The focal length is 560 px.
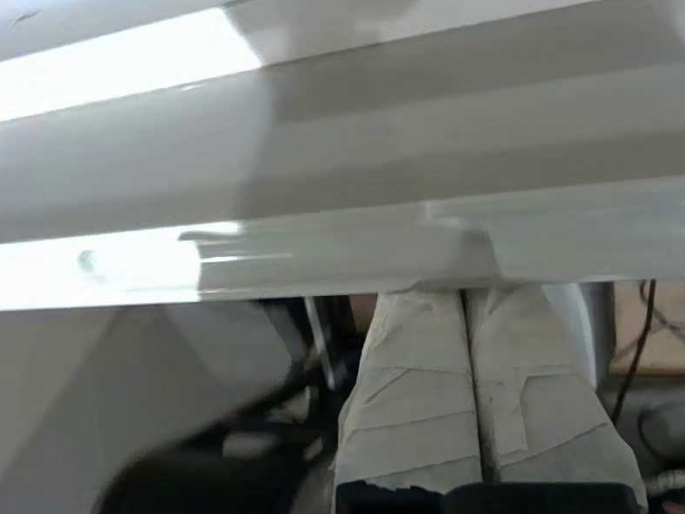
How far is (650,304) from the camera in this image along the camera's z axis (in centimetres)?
83.6

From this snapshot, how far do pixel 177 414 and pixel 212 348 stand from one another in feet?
1.108

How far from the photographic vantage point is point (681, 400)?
938 mm

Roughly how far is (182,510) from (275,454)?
0.076m

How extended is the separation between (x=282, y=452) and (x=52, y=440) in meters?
0.572

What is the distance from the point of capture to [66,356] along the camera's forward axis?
0.954m

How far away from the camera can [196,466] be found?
423 millimetres

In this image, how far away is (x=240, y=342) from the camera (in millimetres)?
755

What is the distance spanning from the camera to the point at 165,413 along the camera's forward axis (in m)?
1.026

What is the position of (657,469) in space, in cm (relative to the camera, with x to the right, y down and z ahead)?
(63.4, 42.8, 105.7)

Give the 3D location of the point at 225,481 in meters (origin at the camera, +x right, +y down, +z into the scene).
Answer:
(-0.080, 0.157, 0.403)

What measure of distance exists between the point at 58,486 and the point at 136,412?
159mm

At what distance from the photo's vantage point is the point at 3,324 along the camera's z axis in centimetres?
108.6

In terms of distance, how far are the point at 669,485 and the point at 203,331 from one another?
927mm

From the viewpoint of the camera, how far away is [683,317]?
831 millimetres

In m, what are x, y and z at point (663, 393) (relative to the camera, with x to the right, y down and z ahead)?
(0.573, 0.244, 0.935)

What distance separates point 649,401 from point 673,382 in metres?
0.056

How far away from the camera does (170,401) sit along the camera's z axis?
1044mm
